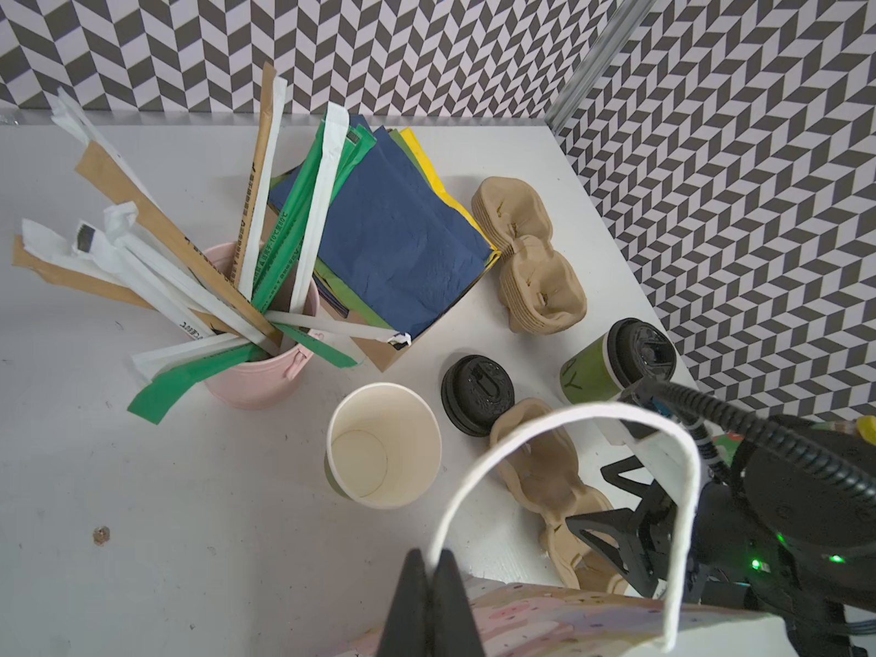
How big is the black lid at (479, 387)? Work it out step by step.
True span ≈ 8.7 cm
Edges: (451, 421), (499, 364)
Span in pixels = √((499 - 451)² + (421 - 364)²) = 75 px
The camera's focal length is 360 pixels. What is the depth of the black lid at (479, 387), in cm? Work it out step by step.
Distance from the camera = focal length × true span / span in pixels = 360 × 8.7 / 75 = 41.8 cm
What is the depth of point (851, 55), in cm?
44.0
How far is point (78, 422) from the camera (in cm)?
29.5
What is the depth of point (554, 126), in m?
0.754
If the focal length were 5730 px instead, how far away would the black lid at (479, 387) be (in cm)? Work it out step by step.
Distance from the camera = focal length × true span / span in pixels = 5730 × 8.7 / 75 = 664.7 cm
